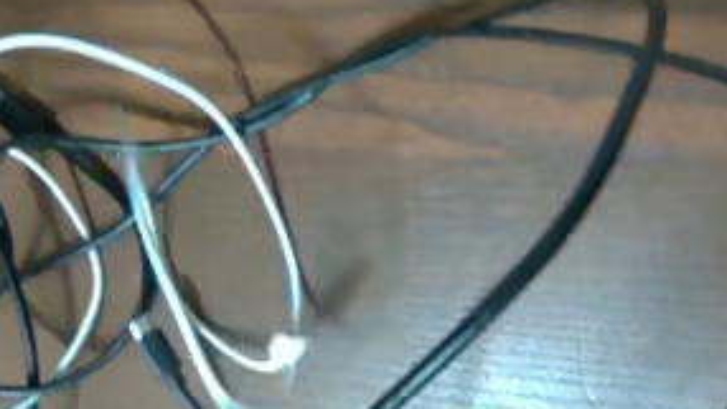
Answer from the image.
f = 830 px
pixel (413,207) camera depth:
11.7in
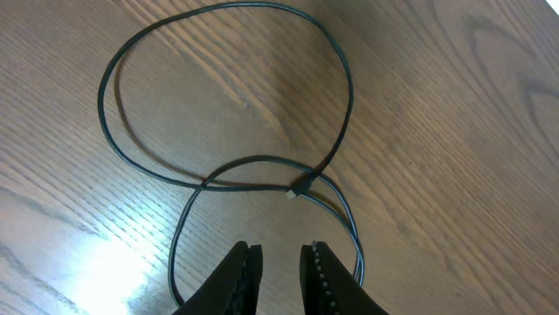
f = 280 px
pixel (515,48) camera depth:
13.9in
